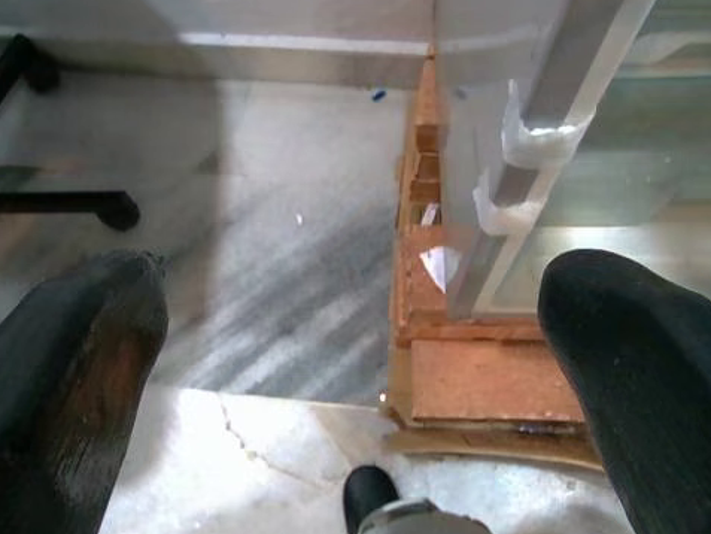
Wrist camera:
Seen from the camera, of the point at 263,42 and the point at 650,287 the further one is the point at 263,42.
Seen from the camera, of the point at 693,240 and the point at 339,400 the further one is the point at 339,400.
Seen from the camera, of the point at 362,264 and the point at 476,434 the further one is the point at 362,264.
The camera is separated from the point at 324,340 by 80.3 cm.
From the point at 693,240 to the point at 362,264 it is 40.4 cm.
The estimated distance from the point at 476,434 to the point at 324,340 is 22.4 cm.
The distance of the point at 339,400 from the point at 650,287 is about 71.3 cm.
